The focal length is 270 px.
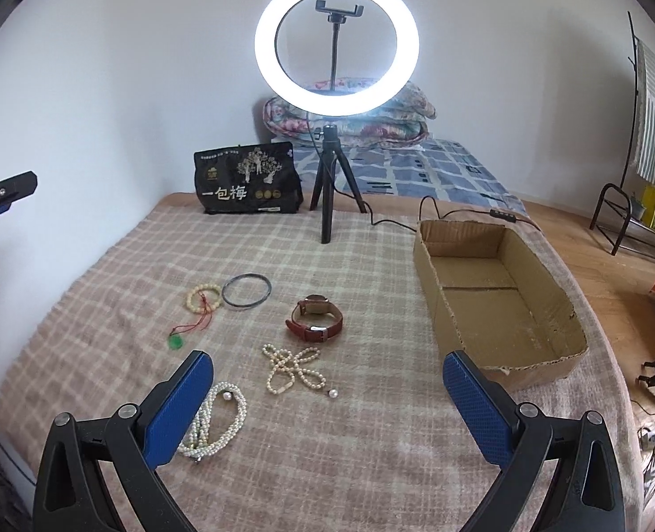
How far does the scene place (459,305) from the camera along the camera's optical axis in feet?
1.057

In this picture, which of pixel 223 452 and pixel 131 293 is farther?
pixel 131 293

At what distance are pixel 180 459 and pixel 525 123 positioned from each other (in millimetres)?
1996

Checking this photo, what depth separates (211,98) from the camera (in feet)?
2.500

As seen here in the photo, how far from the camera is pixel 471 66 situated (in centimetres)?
109.6

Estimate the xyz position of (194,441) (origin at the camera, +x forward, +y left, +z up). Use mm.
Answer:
(197, 127, -165)

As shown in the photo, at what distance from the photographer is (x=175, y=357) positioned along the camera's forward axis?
10.84 inches

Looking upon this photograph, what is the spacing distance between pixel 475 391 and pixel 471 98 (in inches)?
68.05

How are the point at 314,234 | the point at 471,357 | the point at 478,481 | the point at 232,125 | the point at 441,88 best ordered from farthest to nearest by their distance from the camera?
the point at 441,88 > the point at 232,125 > the point at 314,234 > the point at 471,357 > the point at 478,481

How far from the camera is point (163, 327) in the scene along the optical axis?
311 millimetres

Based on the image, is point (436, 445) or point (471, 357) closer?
point (436, 445)

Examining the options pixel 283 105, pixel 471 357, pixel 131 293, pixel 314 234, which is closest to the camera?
pixel 471 357

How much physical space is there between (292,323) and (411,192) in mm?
527

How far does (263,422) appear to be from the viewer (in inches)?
8.66

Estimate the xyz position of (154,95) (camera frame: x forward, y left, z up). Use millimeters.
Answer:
(514, 460, 457)

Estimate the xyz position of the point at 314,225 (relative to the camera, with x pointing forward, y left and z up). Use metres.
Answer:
(0.515, 0.025, 0.077)

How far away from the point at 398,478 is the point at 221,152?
61.2cm

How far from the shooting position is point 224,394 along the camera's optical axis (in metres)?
0.236

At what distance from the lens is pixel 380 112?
3.285ft

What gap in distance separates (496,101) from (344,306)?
5.411ft

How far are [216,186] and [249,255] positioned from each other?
0.223 meters

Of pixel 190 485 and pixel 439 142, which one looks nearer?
pixel 190 485

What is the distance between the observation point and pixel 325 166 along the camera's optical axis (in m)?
0.449
